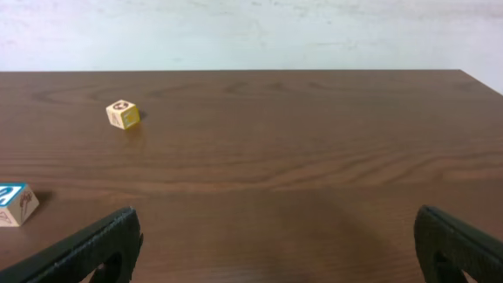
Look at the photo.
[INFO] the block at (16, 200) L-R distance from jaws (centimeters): left by 24.9
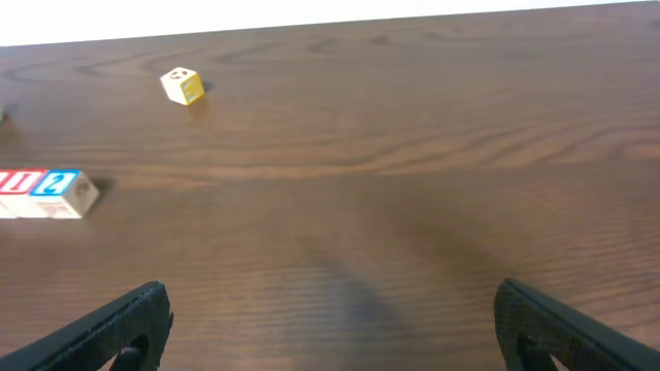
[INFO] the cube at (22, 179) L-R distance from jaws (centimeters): left by 25.5
